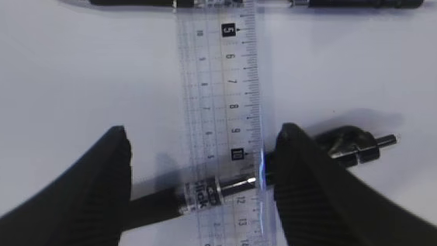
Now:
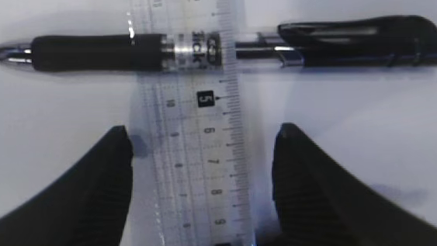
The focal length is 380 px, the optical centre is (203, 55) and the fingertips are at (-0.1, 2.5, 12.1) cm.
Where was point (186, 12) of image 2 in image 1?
out of view
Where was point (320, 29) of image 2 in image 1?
out of view
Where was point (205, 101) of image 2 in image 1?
[228, 31]
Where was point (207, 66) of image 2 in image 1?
[231, 3]
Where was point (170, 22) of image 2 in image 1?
out of view
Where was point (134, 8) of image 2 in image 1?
out of view
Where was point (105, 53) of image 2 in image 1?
out of view
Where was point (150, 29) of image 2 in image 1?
out of view
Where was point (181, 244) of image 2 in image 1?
[204, 148]
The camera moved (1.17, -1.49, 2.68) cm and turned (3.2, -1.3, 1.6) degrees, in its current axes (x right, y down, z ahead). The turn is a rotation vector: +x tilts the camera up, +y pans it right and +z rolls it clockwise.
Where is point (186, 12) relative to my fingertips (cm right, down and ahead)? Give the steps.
Same point in image 1: out of view, so can't triangulate
Depth ≈ 11.1 cm
Right of the camera = (x - centre x) · depth / focal length = (186 - 203) · 11.1 / 380 = -0.5 cm
Down from the camera = (y - centre y) · depth / focal length = (12 - 55) · 11.1 / 380 = -1.3 cm
From the fingertips = (right, down, depth) - fingertips = (-0.5, -1.3, 11.1) - (-0.1, 2.5, 12.1) = (-0.4, -3.8, -1.0) cm
If I closed now, would that point be between the fingertips? no
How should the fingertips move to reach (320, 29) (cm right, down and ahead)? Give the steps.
Same point in image 1: out of view, so can't triangulate
Depth ≈ 11.5 cm
Right of the camera = (x - centre x) · depth / focal length = (320 - 203) · 11.5 / 380 = 3.5 cm
Down from the camera = (y - centre y) · depth / focal length = (29 - 55) · 11.5 / 380 = -0.8 cm
From the fingertips = (right, down, depth) - fingertips = (3.5, -0.8, 11.5) - (-0.1, 2.5, 12.1) = (3.6, -3.3, -0.6) cm
If I closed now, would that point be between the fingertips? no
